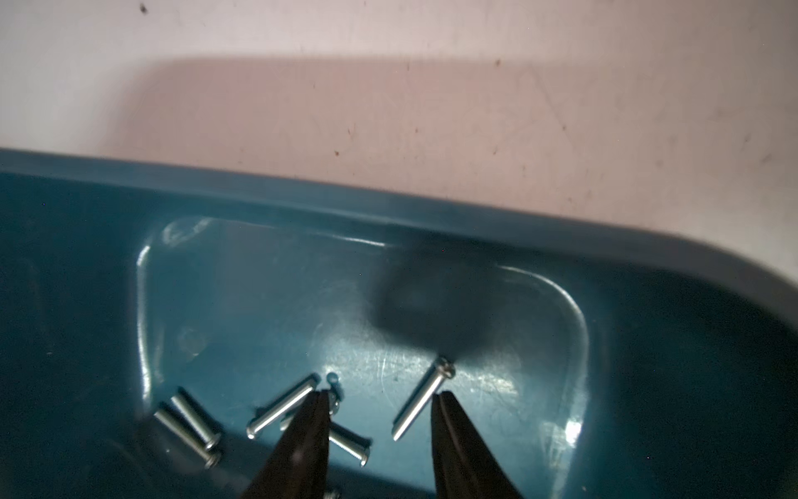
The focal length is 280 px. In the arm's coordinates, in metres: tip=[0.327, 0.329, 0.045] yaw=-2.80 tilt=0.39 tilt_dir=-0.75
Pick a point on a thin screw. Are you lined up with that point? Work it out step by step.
Thin screw: pixel (442, 371)
Spot straight below the gripper: (402, 360)
Offset right in the picture ≈ 0.018 m
Offset up in the picture ≈ -0.002 m
Picture right, in the arm's axes = (cos(yaw), sin(yaw)) = (cos(-2.80), sin(-2.80)) = (-0.942, -0.335)
Picture up, in the arm's axes = (-sin(yaw), cos(yaw)) = (0.335, -0.942)
Move = offset right × picture right + offset up × picture up = 0.018 × (-0.942, -0.335) + (-0.002) × (0.335, -0.942) = (-0.018, -0.004) m
New position = tip + move = (0.327, 0.329) + (-0.018, -0.004) = (0.309, 0.325) m
Distance to move = √((-0.018)² + (-0.004)²) = 0.018 m
Lined up (within 0.02 m)? 0.018 < 0.02, so yes
